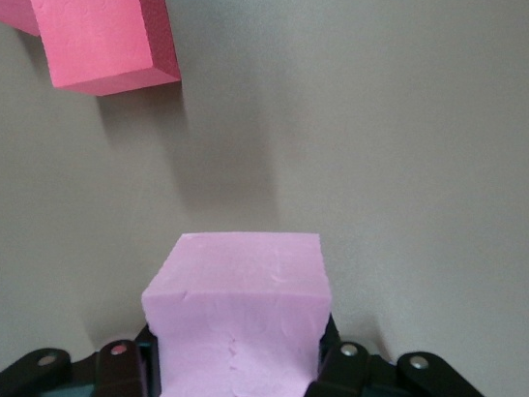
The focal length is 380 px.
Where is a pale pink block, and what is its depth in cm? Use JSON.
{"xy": [237, 303], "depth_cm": 11.9}
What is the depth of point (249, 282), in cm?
12.5
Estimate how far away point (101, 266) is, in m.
0.29
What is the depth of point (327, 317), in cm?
12.1
